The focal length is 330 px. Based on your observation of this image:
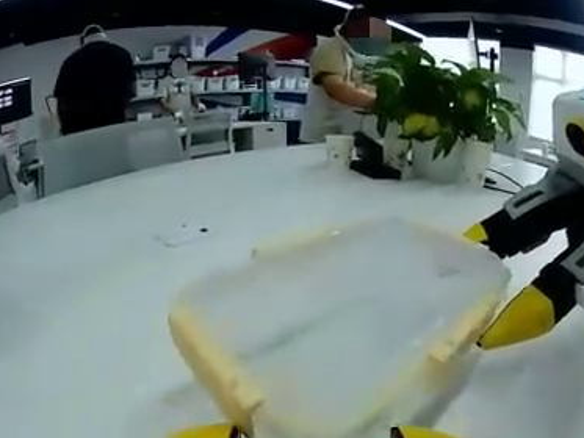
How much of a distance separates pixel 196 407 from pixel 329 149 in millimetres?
687

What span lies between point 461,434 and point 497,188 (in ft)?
2.371

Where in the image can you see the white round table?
[10,374]

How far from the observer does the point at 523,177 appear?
0.912 meters

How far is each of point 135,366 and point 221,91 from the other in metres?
5.651

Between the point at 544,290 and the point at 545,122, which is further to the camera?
the point at 545,122

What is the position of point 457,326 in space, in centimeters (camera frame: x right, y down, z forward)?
(7.6, 4.7, 13.2)

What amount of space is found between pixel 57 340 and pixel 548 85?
6383 millimetres

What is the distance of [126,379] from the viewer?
0.177 metres

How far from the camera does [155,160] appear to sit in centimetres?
96.2

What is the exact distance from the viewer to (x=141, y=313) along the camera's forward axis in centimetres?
24.7

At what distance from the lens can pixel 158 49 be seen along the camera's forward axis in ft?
15.400

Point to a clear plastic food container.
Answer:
[331, 335]

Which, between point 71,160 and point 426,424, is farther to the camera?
point 71,160

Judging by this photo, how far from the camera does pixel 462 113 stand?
24.30 inches

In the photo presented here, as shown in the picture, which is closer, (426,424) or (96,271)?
(426,424)

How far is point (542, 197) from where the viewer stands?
0.605 feet

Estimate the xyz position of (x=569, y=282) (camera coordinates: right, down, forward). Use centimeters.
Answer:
(15.1, 2.7, 13.2)

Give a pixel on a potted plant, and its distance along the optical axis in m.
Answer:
[439,114], 0.629 m

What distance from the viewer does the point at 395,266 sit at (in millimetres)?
179
